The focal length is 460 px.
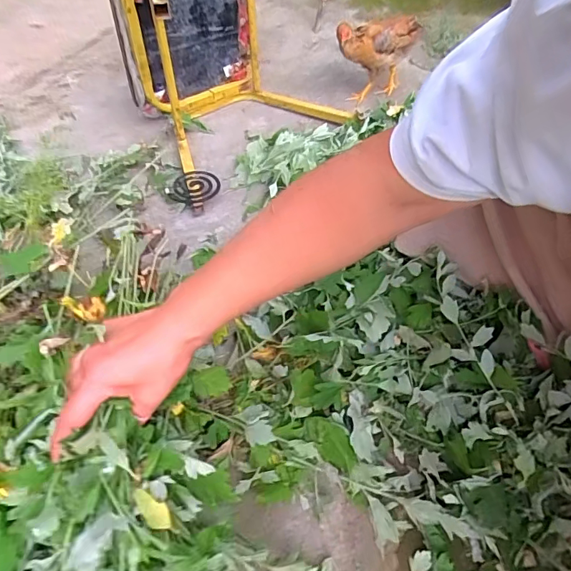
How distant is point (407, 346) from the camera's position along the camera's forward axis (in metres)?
0.59

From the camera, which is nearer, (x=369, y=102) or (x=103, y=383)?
(x=103, y=383)

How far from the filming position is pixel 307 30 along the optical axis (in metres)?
1.26

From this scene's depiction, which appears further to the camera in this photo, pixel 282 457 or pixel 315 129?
pixel 315 129

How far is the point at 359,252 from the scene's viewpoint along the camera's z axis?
0.36m

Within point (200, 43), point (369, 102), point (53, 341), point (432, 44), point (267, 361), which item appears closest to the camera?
point (53, 341)

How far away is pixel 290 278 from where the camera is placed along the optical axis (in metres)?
0.37

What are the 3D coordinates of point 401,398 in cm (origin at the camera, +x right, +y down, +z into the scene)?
(14.9, 14.3, 58.7)

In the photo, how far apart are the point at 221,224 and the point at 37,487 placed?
52.1cm

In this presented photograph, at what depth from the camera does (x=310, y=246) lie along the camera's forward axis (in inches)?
13.75

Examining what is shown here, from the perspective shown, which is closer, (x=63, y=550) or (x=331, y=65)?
(x=63, y=550)

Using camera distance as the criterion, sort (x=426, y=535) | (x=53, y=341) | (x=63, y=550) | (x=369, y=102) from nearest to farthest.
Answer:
(x=63, y=550) → (x=53, y=341) → (x=426, y=535) → (x=369, y=102)

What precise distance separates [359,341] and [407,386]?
0.08 metres

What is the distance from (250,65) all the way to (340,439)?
2.691 feet

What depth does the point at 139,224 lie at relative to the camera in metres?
0.81

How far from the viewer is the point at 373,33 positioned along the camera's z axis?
942 mm

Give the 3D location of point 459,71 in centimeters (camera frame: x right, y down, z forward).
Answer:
(11.0, -13.4, 27.5)

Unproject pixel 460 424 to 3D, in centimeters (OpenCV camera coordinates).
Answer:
(21.1, 16.6, 54.8)

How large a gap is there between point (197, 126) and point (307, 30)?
53.0cm

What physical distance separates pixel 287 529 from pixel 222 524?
14.5 centimetres

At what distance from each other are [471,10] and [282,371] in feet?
4.66

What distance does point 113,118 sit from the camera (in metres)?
1.03

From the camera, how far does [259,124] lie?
1.01 metres
